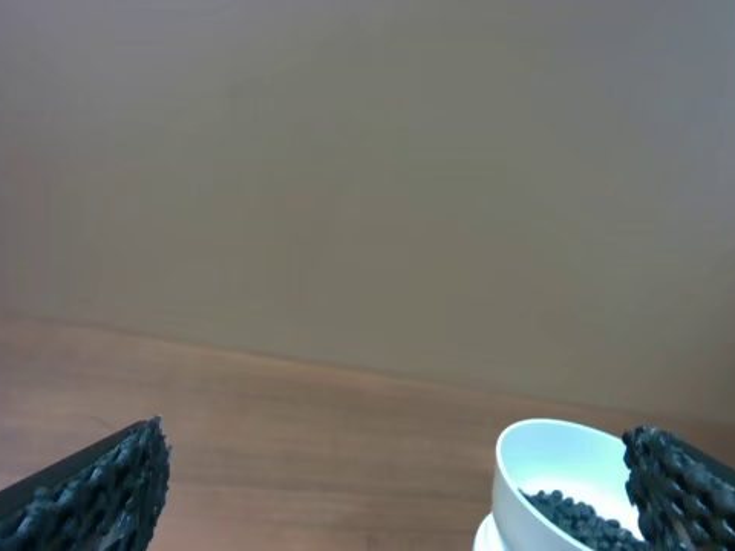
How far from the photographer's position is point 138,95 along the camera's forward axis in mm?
559

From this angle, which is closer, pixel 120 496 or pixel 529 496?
pixel 120 496

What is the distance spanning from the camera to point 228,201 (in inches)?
23.49

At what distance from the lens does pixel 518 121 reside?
1.944 feet

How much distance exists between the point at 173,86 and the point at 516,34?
15.38 inches

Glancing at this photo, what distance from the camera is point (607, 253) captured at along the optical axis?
64.7 centimetres

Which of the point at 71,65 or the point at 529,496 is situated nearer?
the point at 529,496

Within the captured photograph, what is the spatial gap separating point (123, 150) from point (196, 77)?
11.6cm

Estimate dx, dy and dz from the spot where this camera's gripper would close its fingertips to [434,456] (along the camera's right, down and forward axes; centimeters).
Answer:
(6.2, 15.4, 41.4)

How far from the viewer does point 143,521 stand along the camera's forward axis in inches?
3.59

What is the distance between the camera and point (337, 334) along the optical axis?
25.63 inches

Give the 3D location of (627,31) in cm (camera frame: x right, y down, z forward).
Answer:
(31.2, -29.5, 56.9)

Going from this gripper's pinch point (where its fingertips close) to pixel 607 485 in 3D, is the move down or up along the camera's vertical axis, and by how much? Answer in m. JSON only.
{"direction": "down", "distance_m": 0.146}

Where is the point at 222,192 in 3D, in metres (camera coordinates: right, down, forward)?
(-0.166, -0.097, 0.593)

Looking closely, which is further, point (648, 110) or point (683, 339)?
point (683, 339)

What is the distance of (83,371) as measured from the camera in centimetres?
53.0

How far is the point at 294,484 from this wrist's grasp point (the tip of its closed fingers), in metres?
0.372

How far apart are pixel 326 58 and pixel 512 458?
454 mm

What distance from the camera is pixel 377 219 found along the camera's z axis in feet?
2.016

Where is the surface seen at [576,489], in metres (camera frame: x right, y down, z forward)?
(0.179, 0.183, 0.410)

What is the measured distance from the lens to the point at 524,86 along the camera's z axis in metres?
0.581

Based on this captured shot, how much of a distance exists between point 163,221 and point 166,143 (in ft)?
0.291

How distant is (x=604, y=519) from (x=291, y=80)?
1.756ft

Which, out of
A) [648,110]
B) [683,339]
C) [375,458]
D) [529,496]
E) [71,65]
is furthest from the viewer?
[683,339]

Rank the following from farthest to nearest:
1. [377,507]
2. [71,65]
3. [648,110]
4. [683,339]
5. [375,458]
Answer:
1. [683,339]
2. [648,110]
3. [71,65]
4. [375,458]
5. [377,507]

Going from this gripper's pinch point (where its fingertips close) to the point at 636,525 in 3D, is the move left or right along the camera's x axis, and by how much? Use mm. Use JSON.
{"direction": "right", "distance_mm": 213}

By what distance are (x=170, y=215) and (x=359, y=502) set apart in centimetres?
38.4
